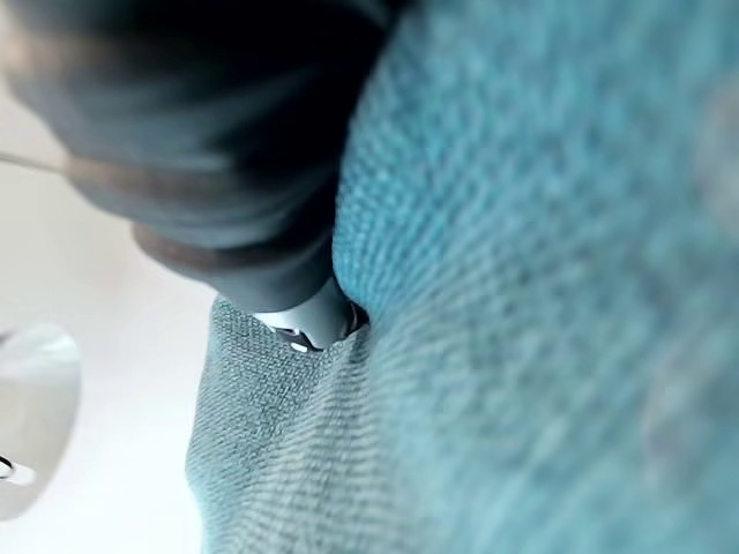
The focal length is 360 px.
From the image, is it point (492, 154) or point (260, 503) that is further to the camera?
point (260, 503)

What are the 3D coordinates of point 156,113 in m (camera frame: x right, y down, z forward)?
(-0.029, -0.027, 0.053)

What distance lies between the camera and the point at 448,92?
0.05 m

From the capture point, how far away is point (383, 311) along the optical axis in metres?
0.09

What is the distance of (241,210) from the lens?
83 mm

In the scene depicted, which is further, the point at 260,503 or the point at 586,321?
the point at 260,503

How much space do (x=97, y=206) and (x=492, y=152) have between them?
0.283ft

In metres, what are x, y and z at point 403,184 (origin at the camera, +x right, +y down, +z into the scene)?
(0.008, -0.018, 0.059)

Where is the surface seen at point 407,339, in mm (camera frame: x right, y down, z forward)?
(11, 9, 73)

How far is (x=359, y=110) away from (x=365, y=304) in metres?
0.05

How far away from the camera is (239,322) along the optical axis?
118 millimetres

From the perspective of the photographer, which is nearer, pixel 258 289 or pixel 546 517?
pixel 546 517

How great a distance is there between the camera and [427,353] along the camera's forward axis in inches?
2.40

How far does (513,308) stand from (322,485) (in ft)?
0.22

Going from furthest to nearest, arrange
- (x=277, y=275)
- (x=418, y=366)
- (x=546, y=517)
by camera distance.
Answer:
(x=277, y=275)
(x=418, y=366)
(x=546, y=517)

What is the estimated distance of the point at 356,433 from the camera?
8.2 centimetres

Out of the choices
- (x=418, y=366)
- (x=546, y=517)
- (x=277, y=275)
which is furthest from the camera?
(x=277, y=275)

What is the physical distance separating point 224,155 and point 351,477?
0.07 m

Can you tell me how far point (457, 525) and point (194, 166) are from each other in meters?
0.07

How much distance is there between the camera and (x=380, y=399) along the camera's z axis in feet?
0.25

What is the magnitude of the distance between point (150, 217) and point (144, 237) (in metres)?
0.01

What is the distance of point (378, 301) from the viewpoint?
9.0cm

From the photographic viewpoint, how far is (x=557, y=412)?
0.04 m
